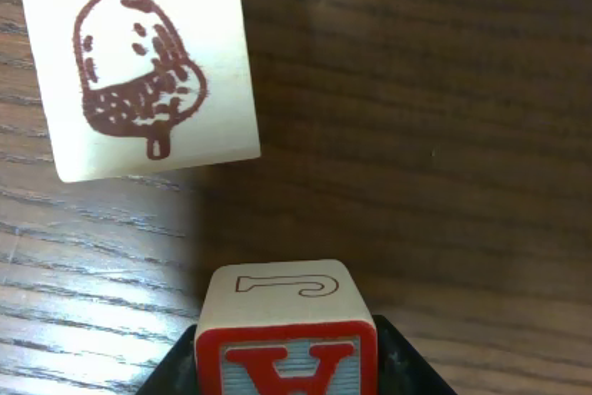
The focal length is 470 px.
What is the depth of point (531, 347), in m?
0.109
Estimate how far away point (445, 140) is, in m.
0.099
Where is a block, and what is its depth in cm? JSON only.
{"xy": [286, 332], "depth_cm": 7.3}
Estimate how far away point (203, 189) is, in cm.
9.8
